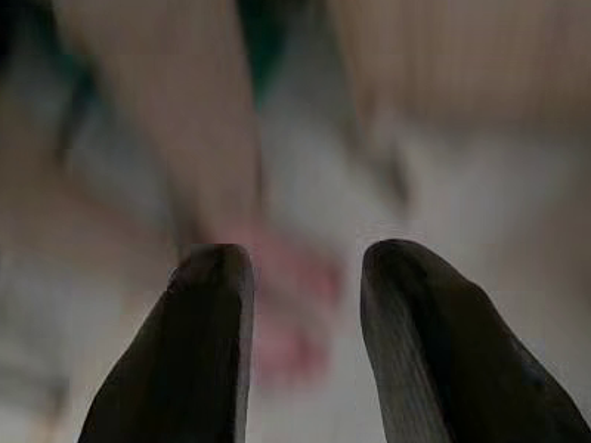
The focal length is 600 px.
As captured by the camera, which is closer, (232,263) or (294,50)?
(232,263)

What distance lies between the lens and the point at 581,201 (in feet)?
2.767

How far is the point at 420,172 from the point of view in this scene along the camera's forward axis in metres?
0.848

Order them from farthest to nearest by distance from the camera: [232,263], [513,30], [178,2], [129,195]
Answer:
[129,195], [513,30], [178,2], [232,263]

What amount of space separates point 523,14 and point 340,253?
0.362 meters

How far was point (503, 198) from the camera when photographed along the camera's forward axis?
0.841 meters

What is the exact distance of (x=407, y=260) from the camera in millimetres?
87

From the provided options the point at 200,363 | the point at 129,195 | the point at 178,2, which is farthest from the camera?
the point at 129,195

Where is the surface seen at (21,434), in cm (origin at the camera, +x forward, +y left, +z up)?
(77.8, 36.5, -28.4)

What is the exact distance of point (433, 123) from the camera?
871mm

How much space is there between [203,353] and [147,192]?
0.841m

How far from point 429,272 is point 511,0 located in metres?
0.656

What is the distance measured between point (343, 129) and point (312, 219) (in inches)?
5.86

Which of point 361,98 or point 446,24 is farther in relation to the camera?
point 361,98

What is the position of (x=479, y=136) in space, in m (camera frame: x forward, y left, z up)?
(0.862, -0.260, 0.122)

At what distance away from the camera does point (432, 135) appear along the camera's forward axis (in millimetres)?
865

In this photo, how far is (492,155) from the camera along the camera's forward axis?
0.853 meters

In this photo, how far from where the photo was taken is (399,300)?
3.21 inches

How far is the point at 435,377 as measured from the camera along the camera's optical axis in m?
0.067

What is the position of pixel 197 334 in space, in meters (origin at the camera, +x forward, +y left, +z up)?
(0.069, 0.011, -0.013)

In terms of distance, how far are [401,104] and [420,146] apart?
0.077 metres

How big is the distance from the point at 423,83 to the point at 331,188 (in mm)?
201
